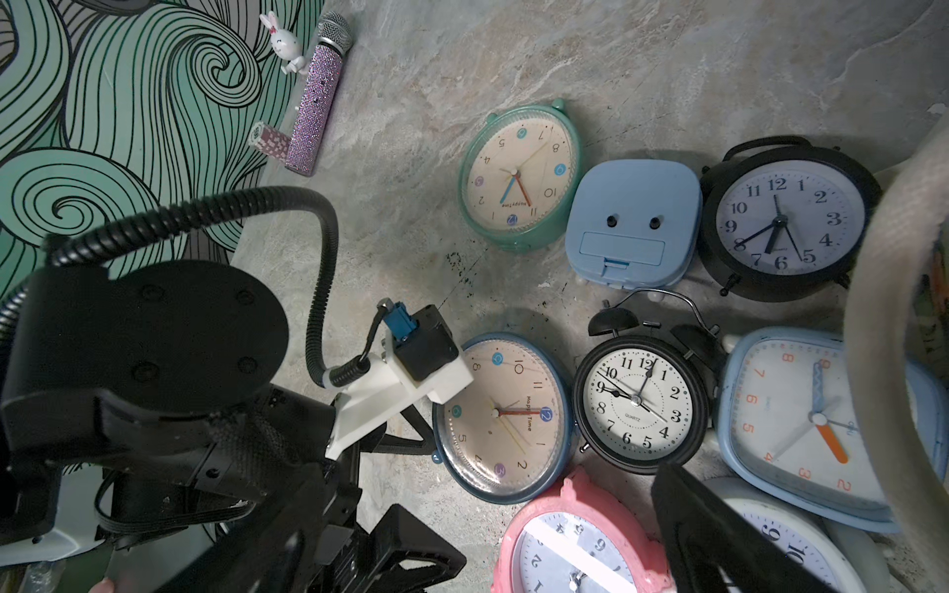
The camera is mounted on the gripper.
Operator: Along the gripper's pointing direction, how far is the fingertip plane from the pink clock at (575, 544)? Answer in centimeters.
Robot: 6.8 centimeters.
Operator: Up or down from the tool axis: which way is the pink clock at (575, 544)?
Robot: Down.
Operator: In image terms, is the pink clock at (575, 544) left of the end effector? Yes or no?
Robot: No.
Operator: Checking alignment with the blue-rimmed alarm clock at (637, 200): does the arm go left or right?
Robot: Right.
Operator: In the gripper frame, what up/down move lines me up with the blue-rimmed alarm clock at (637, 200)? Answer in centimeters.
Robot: 3.4 centimeters up.
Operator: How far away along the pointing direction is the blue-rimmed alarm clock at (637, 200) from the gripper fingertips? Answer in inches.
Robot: 7.5 inches.
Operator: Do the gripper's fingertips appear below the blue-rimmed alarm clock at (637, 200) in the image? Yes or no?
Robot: Yes.
